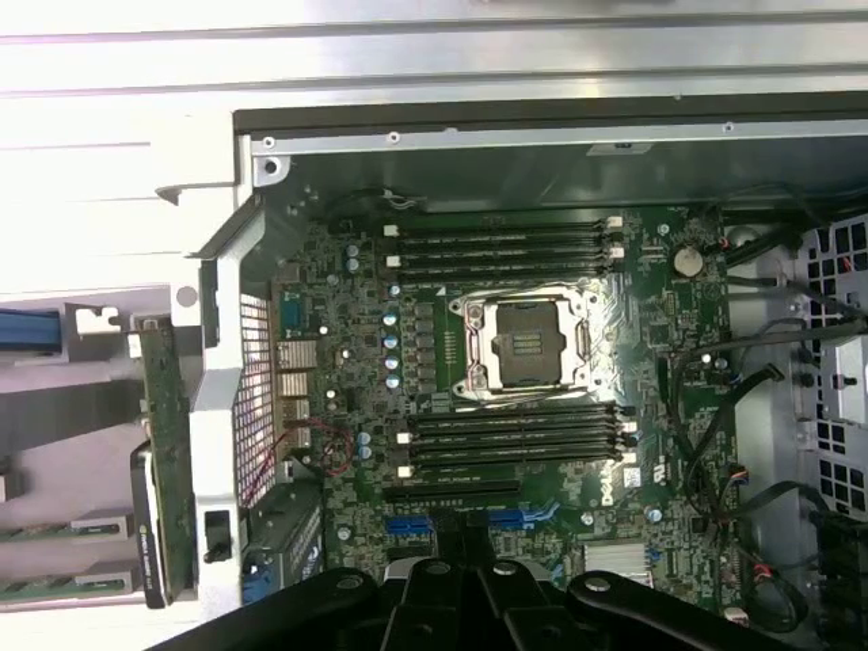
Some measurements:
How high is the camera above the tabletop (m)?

0.373 m

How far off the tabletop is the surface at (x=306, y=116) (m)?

0.166 m

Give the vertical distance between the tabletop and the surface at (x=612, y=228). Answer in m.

0.029 m

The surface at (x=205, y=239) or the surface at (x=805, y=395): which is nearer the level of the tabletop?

the surface at (x=805, y=395)

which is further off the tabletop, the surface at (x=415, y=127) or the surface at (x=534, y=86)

the surface at (x=415, y=127)

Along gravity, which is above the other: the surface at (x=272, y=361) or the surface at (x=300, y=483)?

the surface at (x=272, y=361)

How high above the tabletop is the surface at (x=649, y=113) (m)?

0.163 m

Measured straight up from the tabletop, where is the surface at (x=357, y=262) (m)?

0.021 m

